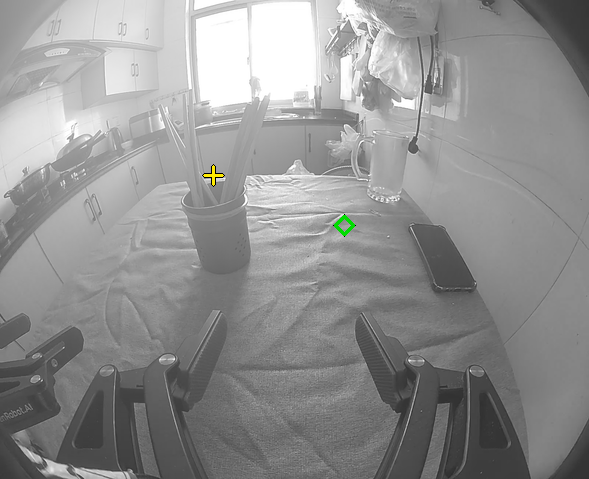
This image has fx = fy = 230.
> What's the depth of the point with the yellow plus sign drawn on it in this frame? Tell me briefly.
Somewhere near 1499 millimeters.
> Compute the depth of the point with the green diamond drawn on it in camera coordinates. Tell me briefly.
About 377 millimeters.
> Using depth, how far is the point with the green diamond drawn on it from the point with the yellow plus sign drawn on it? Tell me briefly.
Around 1398 millimeters.
